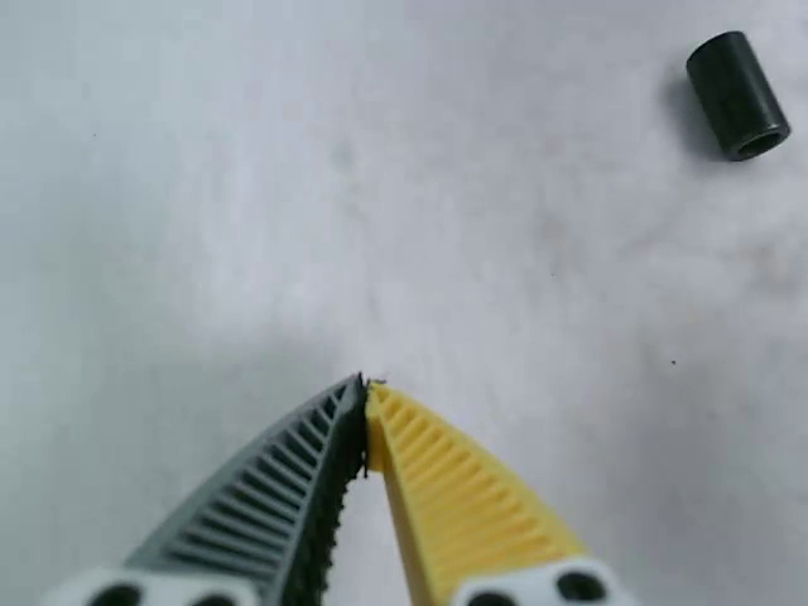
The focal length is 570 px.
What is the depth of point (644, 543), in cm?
15.1
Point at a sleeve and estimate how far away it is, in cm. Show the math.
Pixel: (739, 95)
Opposite edges: (707, 40), (762, 153)
Size in pixels = sqrt((762 - 707)**2 + (153 - 40)**2) = 126 px
Real size ~ 3.8 cm
Depth = focal length * real size / size in pixels = 570 * 3.8 / 126 = 17.2 cm
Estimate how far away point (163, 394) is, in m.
0.174
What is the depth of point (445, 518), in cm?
9.1
